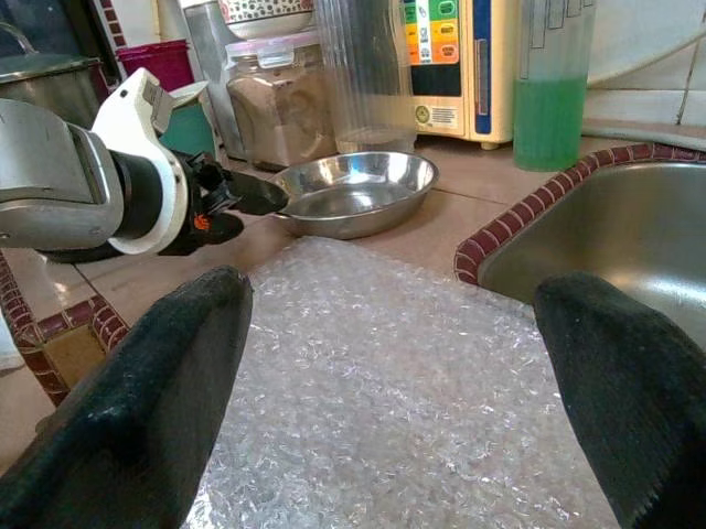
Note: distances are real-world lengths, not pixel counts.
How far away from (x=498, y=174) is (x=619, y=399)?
391 mm

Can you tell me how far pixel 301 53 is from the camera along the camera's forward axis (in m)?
0.467

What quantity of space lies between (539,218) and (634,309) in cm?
32.3

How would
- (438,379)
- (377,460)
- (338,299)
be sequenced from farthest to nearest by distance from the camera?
(338,299) > (438,379) > (377,460)

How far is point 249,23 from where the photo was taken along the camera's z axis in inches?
17.99

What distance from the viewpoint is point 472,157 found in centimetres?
48.1

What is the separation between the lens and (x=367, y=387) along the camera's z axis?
195 mm

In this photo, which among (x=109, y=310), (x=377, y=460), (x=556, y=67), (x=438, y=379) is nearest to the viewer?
(x=377, y=460)

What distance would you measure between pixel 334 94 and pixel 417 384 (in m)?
0.382

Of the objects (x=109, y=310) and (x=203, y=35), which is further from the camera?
(x=203, y=35)

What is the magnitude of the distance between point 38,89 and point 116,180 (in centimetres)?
45.4

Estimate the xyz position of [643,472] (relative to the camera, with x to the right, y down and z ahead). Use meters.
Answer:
(0.043, 0.031, 0.064)

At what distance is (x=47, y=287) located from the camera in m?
0.373

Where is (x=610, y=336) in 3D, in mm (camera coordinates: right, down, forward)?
(42, 12, 71)

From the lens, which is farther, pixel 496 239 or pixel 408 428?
pixel 496 239

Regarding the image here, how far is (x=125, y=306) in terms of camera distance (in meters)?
0.323

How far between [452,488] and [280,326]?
0.425 ft

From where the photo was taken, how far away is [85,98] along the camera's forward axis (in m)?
0.587

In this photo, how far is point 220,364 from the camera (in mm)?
82

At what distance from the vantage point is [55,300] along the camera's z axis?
1.147 feet

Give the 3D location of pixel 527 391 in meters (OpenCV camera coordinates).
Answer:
(0.071, 0.053, 0.177)

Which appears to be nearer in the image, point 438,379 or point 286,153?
point 438,379

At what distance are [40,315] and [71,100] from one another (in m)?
0.372
